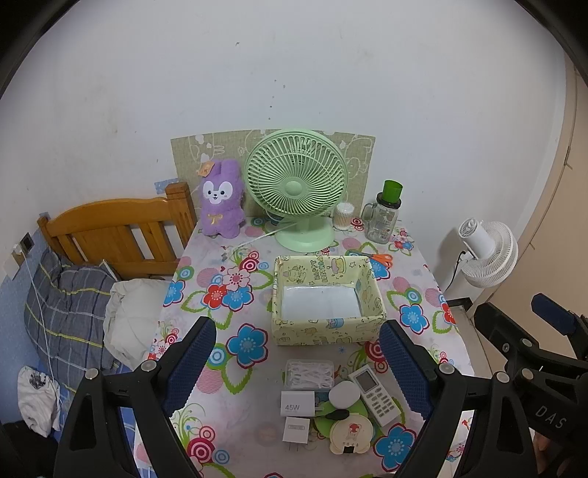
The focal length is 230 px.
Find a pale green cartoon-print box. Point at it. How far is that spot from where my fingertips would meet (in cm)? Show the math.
Where the fingertips would meet: pixel (296, 315), depth ≈ 13.1 cm
Pale green cartoon-print box: pixel (352, 271), depth ≈ 48.7 cm
Forward = object depth - fingertip depth = 48.7 - 13.1 = 35.6 cm
Right of the fingertips ≈ 12.2 cm
Down from the fingertips ≈ -0.3 cm
Straight-line distance = √(forward² + right² + down²) = √(35.6² + 12.2² + (-0.3)²) = 37.6 cm
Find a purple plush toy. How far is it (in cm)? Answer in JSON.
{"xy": [221, 188], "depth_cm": 57.7}
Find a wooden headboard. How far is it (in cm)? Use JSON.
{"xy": [109, 239], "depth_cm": 69.4}
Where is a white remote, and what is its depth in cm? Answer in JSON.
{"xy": [378, 400], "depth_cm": 32.0}
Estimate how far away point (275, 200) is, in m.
0.470
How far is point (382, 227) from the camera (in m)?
0.610
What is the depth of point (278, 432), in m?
0.296
